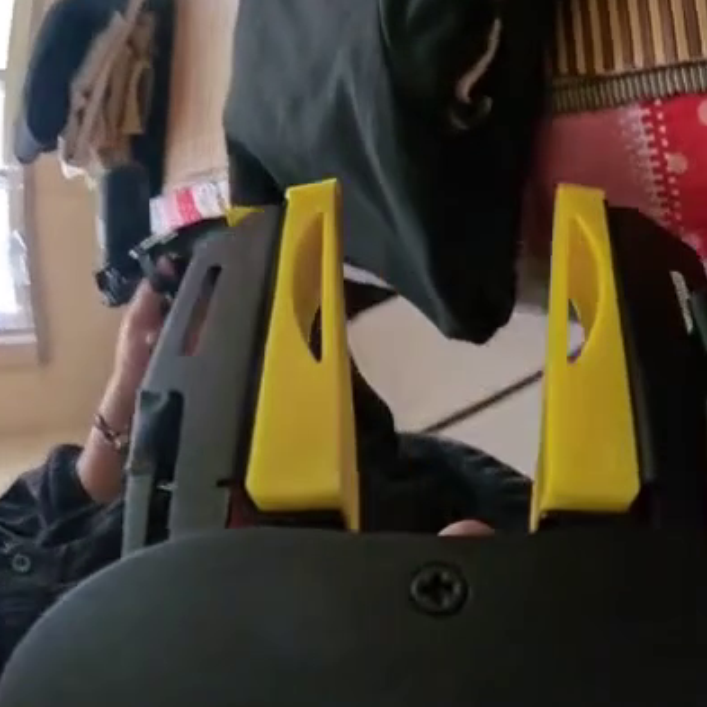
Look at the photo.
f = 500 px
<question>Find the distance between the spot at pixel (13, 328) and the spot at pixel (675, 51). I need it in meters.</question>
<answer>2.345 m</answer>
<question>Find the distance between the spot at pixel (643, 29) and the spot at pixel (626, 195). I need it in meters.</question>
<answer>0.065 m</answer>
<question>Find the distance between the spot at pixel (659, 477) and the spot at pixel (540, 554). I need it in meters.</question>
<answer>0.024 m</answer>
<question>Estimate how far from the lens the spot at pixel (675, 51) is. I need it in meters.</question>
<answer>0.127 m</answer>
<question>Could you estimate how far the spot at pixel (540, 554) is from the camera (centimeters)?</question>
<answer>5.4 cm</answer>
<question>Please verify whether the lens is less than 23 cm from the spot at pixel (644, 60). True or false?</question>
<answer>true</answer>
